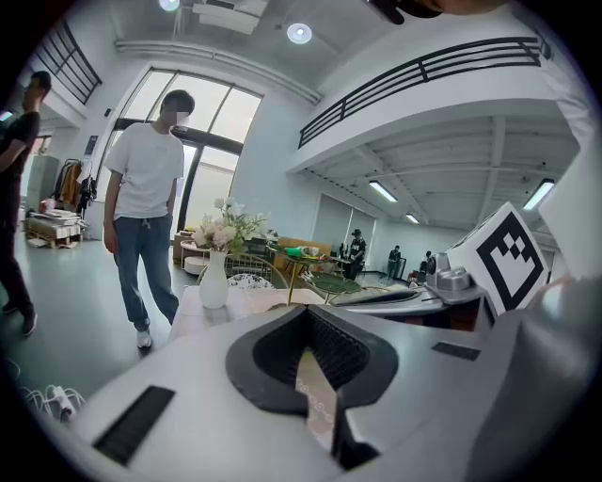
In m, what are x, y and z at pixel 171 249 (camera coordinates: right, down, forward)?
(-2.792, 0.282, 2.384)

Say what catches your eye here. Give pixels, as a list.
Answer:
- person (145, 217)

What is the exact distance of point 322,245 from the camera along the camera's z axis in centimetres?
431.1

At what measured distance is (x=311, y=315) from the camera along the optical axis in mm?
95

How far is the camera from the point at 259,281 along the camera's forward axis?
2.975 feet

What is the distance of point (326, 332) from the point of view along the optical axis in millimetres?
78

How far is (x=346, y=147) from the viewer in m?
1.906

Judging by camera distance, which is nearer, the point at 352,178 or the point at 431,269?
the point at 431,269

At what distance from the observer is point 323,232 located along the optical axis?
4347 mm

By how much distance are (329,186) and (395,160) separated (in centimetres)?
221.6

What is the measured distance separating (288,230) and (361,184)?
2400mm

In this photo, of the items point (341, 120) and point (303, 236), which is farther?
point (303, 236)

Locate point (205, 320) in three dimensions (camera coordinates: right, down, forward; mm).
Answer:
(-290, 251, 339)

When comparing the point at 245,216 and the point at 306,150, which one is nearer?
the point at 245,216

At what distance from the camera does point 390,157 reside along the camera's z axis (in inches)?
84.32

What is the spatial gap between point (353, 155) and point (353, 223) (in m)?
2.824

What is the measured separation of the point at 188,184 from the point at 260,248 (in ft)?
7.253

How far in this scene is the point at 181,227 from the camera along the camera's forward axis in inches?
102.00
